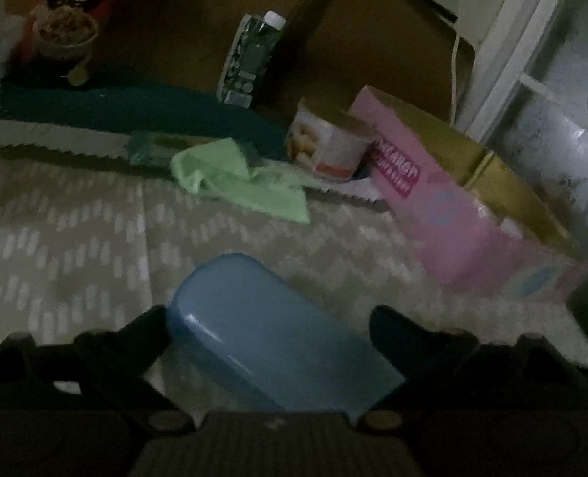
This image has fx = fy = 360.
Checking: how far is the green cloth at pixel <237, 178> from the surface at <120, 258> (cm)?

roughly 10.8 centimetres

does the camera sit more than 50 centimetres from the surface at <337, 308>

no

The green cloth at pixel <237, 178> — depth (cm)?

That's 25.3 centimetres.

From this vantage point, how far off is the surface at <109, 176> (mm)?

It's 215 millimetres away.

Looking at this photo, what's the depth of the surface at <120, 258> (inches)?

6.8 inches from the camera.

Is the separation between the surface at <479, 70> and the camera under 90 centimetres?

yes

